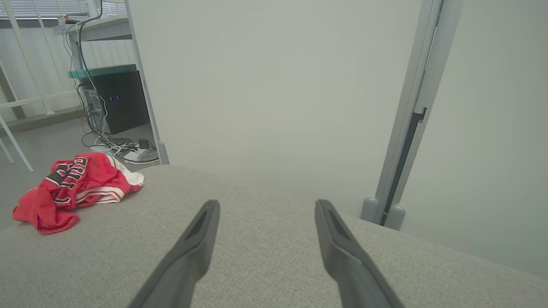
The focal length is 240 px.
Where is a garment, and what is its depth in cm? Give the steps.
Position in the image: (73, 189)
Edges: (59, 160), (83, 207)
Size in pixels = √((83 - 59)² + (207 - 160)²) = 53 px
True size ≈ 10.0 cm
Distance from the camera = focal length · true size / size in pixels = 240 · 10.0 / 53 = 45.3 cm
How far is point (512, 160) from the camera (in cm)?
46.9
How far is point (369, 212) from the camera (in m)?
0.703
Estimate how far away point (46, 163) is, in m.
1.699
